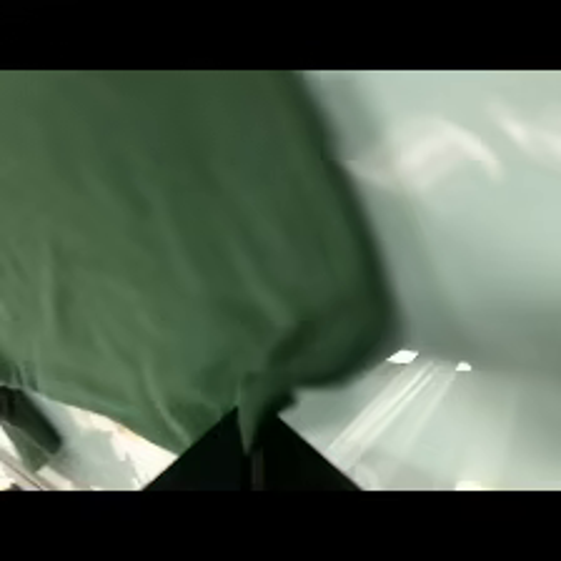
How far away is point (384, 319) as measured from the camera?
6.34 inches

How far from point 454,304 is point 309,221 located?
0.04 metres

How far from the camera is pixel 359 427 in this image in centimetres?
19.8

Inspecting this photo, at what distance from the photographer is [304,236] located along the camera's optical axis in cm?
16.5

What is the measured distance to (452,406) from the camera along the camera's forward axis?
0.16 m

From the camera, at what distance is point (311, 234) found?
0.16 meters

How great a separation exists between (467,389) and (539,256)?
0.05 metres

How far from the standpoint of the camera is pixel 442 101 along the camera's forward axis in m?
0.12

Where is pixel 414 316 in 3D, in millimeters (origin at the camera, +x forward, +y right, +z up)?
(153, 46, -1)

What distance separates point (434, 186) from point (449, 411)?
69 mm

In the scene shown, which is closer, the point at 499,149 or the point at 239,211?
the point at 499,149

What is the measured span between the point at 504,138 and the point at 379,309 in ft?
0.20

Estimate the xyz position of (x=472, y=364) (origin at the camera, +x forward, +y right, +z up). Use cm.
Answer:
(14.8, 5.9, -1.4)

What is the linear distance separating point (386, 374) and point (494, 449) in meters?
0.04

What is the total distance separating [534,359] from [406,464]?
7.0 centimetres

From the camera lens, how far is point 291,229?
167 mm

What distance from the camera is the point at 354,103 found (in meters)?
0.13

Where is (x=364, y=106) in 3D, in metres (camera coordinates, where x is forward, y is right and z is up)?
(0.129, 0.027, 0.046)

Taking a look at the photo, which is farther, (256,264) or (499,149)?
(256,264)

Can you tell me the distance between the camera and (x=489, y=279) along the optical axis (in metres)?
0.13

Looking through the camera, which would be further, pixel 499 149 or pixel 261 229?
pixel 261 229
